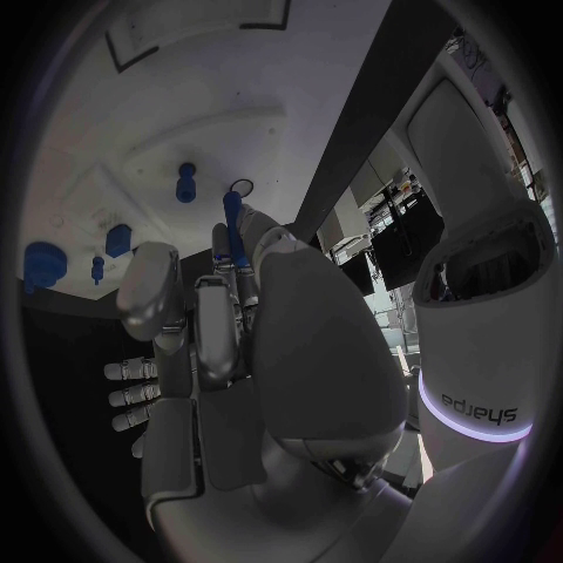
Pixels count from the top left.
How far off is point 400,177 from whoever took this picture? Reply in plain English.
Answer:
0.658 m from the camera.
Check: point 368,208 nearer than 0.7 m to camera?
Answer:
Nope.
Measure how far point 400,177 and point 368,208 are from each other. Reply in plain English.
Answer:
Just about 0.349 m.
